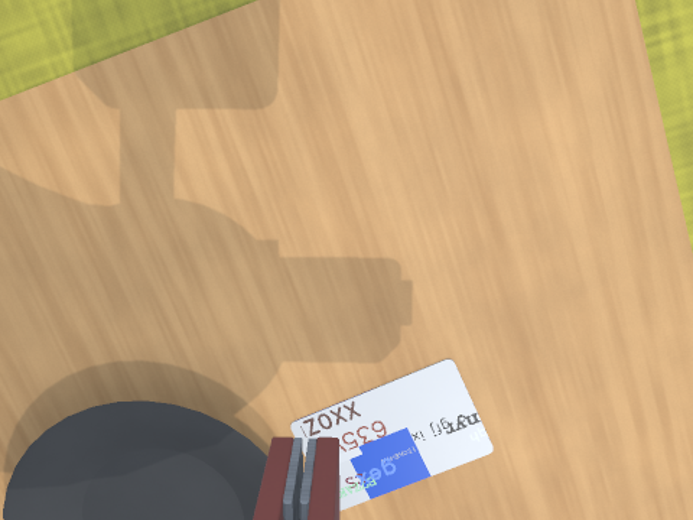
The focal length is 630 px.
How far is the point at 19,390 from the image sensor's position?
12.19 inches

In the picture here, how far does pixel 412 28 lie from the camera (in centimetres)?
26.0

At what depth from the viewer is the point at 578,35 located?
257 millimetres

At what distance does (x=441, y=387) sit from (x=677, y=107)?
16.0 cm

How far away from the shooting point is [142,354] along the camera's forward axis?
30.2 centimetres

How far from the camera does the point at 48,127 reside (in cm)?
27.7

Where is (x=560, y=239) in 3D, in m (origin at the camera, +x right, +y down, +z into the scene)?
(0.095, -0.009, 0.278)

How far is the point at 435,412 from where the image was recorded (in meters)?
0.301

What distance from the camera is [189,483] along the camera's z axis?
1.028 feet

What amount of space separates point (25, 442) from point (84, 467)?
0.114 ft

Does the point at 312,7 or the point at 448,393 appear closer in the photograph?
the point at 312,7

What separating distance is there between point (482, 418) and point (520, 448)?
2.5 centimetres

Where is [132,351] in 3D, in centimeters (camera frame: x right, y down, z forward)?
(-10.3, 4.4, 30.2)

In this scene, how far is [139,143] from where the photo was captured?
277 mm

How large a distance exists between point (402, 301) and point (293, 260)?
53 mm
